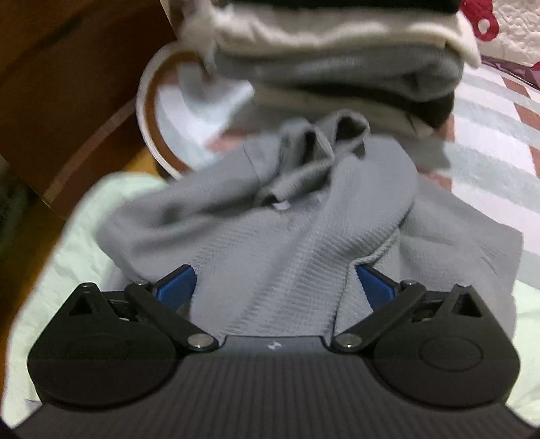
Prompt: How far into the scene is point x=133, y=39, counting from the camera?
Options: 11.0 centimetres | 27.3 centimetres | 43.0 centimetres | 17.3 centimetres
Response: 27.3 centimetres

Prompt: What's the distance to point x=154, y=85 from the camera position?
Options: 62.1 centimetres | 29.8 centimetres
Response: 29.8 centimetres

Prompt: Give me the range from the camera to point x=133, y=290.
Options: 5.4 centimetres | 8.2 centimetres | 3.6 centimetres | 12.3 centimetres
Response: 8.2 centimetres

Prompt: Which one is closer up, point x=334, y=370 or point x=474, y=144?
Options: point x=334, y=370 | point x=474, y=144
Response: point x=334, y=370

